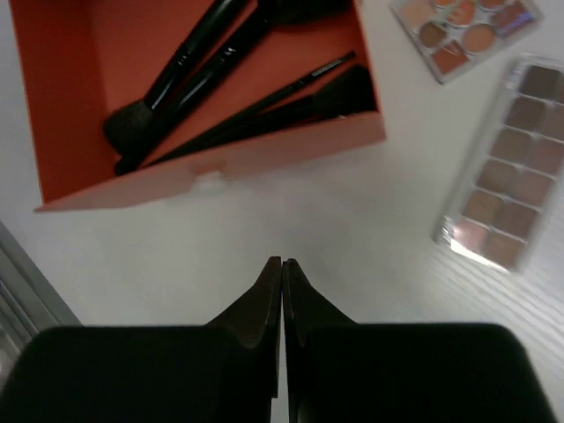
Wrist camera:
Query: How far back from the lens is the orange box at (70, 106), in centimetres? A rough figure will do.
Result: 21
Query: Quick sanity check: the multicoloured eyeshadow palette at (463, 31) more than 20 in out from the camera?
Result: nope
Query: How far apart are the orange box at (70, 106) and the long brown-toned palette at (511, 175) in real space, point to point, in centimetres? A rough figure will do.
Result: 28
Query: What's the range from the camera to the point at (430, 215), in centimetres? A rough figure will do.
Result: 24
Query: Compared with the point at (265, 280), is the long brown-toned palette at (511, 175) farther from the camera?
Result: yep
